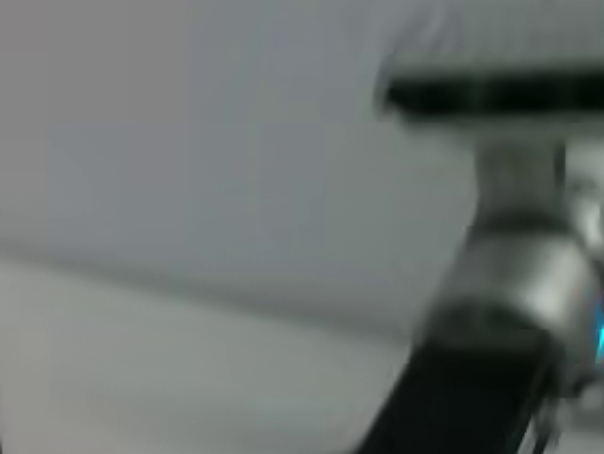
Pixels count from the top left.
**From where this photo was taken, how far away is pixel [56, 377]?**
The camera is 77.5 centimeters from pixel [56, 377].

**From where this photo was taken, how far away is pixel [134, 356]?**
The camera is 82.3 centimeters from pixel [134, 356].

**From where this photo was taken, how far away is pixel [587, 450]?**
The camera is 79.6 centimeters from pixel [587, 450].

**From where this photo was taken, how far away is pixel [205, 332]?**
The camera is 88.4 centimeters from pixel [205, 332].

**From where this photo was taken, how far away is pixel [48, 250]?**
The camera is 92.1 centimeters from pixel [48, 250].

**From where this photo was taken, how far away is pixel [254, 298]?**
The camera is 91.1 centimeters from pixel [254, 298].

